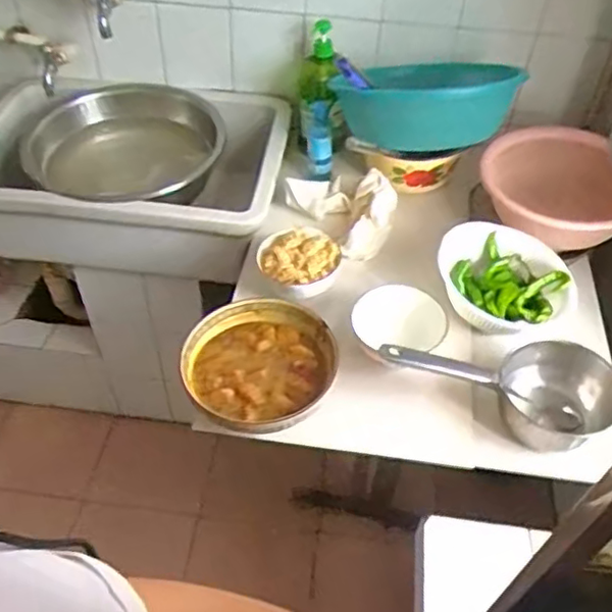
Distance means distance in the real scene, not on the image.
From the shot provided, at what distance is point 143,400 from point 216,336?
0.741 m

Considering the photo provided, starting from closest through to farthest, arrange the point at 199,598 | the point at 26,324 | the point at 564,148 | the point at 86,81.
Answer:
the point at 199,598, the point at 564,148, the point at 86,81, the point at 26,324

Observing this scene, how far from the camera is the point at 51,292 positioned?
5.213ft

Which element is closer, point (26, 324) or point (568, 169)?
point (568, 169)

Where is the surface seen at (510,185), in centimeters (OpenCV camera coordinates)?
(37.3, -22.1, 117.4)

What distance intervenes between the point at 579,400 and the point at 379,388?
0.272 m

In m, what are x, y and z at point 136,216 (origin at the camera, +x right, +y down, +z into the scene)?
(-0.296, -0.156, 1.121)

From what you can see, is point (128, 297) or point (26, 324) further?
point (26, 324)

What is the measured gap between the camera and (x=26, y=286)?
1599mm

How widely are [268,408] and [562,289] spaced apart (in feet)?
1.573

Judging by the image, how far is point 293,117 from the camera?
1328mm

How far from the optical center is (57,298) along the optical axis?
1600 mm

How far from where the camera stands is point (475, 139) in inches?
41.97

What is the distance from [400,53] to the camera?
1.247m

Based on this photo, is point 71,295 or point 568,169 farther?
point 71,295

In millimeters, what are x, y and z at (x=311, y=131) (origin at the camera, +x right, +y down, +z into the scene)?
(11, -328, 1208)

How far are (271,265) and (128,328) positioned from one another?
542mm

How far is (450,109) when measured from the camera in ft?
3.319

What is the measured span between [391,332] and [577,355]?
0.255 metres

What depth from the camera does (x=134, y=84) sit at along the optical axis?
4.472 feet

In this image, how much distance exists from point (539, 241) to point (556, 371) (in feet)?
0.747

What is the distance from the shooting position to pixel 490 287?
3.336 ft

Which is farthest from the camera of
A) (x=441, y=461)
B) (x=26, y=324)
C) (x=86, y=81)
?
(x=26, y=324)
